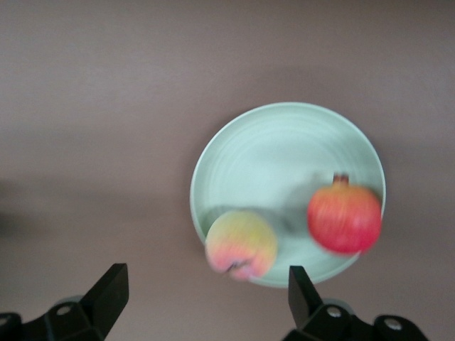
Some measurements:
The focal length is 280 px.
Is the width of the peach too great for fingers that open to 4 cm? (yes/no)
yes

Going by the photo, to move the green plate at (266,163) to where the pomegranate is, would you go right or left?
right

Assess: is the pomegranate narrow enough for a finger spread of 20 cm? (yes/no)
yes

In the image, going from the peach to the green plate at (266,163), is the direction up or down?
up

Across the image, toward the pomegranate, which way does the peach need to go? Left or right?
right

